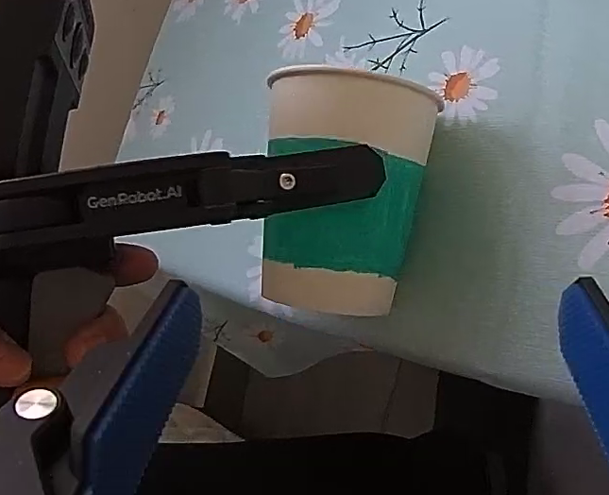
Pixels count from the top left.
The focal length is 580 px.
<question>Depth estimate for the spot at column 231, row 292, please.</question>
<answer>About 0.346 meters from the camera.</answer>
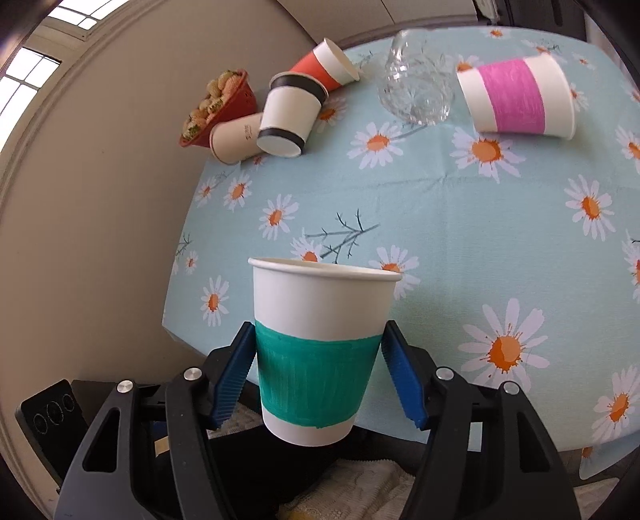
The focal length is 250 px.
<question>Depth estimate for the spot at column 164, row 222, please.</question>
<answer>About 0.606 meters from the camera.</answer>
